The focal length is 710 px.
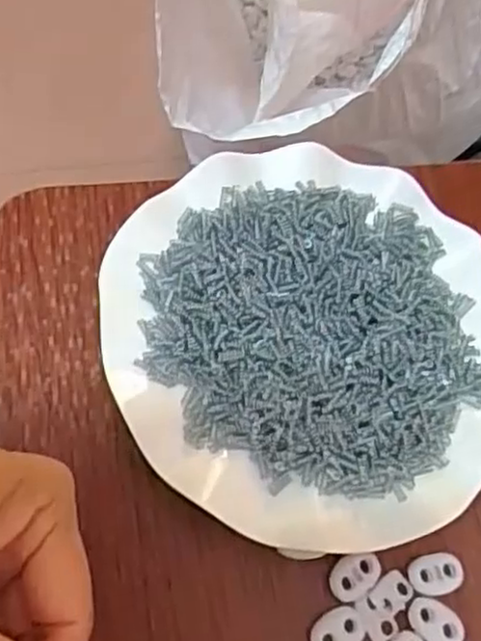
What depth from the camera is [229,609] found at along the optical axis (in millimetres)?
289

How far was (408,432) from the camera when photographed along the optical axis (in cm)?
31.0

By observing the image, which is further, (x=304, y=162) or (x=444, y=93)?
(x=444, y=93)

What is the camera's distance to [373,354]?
1.064 ft

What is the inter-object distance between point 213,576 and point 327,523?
50 mm

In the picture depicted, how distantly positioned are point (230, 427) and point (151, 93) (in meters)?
1.081

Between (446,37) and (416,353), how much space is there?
12.33 inches

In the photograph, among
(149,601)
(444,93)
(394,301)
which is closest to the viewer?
(149,601)

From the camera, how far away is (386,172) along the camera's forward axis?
0.356 meters

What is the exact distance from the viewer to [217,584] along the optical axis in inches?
11.50

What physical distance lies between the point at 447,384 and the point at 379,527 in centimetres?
7.2

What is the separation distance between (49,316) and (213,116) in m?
0.242

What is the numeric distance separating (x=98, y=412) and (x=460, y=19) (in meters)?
0.412

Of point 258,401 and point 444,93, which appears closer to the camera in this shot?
point 258,401

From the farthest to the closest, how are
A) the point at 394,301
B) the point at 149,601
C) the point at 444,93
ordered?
1. the point at 444,93
2. the point at 394,301
3. the point at 149,601

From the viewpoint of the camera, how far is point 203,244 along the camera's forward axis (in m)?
0.331

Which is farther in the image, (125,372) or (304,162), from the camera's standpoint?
(304,162)

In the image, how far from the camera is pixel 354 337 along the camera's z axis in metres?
0.329

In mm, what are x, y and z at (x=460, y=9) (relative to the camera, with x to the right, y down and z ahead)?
(163, -231, 521)

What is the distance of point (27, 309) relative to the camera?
12.84 inches

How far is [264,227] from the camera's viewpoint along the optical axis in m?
0.338

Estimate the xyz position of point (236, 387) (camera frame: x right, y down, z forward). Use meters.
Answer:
(-0.002, 0.029, 0.310)

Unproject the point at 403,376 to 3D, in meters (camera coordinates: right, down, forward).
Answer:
(0.072, 0.024, 0.321)
